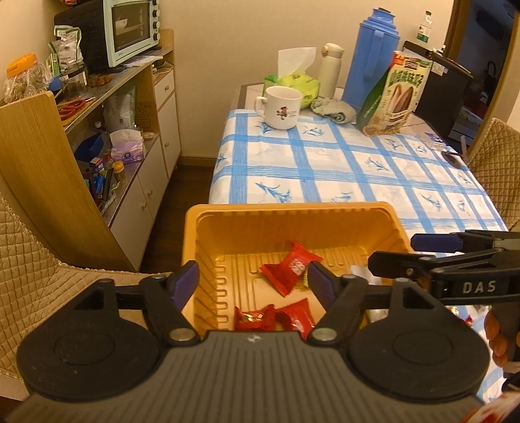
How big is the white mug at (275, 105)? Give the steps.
Physical size: about 10.1 cm
Endpoints: (254, 101), (299, 111)
Size in pixels = sqrt((299 - 254)^2 + (111 - 101)^2) = 46 px
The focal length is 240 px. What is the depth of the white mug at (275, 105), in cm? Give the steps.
Distance = focal length * physical size / size in pixels = 240 * 10.1 / 46 = 52.7 cm
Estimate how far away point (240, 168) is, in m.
0.435
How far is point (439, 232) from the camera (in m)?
0.369
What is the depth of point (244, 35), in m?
0.989
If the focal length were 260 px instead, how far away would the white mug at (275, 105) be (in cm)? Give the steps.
Distance = focal length * physical size / size in pixels = 260 * 10.1 / 46 = 57.1 cm
